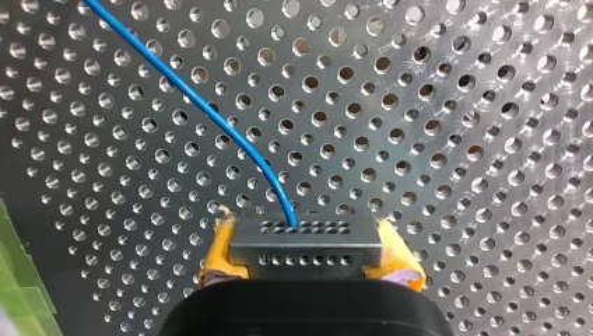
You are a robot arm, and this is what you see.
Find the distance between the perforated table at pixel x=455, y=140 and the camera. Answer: Around 237 millimetres.
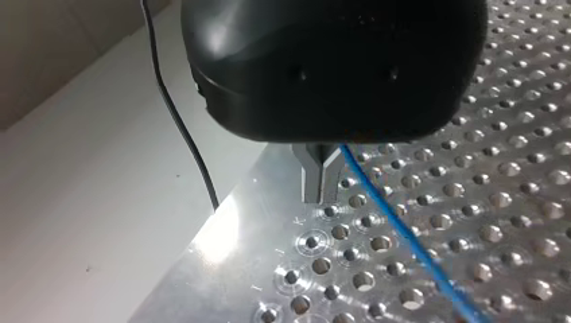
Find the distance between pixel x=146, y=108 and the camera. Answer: Around 1772 millimetres.
